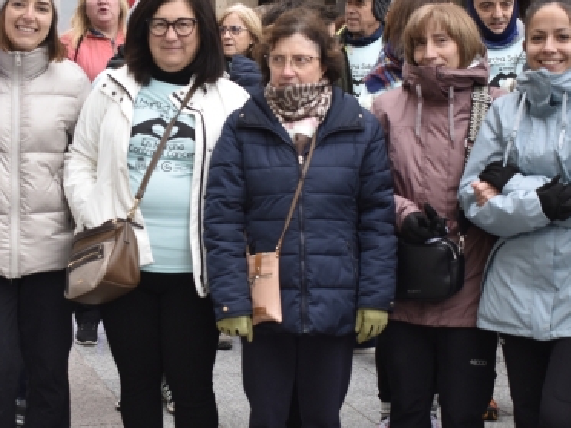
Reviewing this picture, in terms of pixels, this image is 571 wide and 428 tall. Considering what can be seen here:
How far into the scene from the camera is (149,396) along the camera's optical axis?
14.7 ft

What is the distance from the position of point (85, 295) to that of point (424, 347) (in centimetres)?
124

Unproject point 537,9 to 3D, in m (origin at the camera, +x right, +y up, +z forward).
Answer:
(0.85, 0.69, 4.17)

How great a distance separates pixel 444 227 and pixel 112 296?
3.85ft

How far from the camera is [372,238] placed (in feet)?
13.7

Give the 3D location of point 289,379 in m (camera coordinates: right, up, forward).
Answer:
(0.01, -0.59, 4.29)

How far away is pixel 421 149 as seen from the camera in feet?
14.4

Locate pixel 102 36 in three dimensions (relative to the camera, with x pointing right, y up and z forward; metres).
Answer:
(-1.01, 0.99, 6.68)

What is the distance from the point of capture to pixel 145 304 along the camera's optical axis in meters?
4.38

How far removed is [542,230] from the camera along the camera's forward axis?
407 cm

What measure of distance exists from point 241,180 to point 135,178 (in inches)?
16.4

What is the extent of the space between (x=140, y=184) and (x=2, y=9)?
0.89m

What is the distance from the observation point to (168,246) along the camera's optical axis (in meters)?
4.30

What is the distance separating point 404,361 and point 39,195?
1.48 m

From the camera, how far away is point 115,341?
443 centimetres

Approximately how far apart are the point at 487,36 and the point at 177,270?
1.99 meters

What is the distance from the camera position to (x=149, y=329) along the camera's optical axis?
440cm

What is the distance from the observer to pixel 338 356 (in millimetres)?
4237
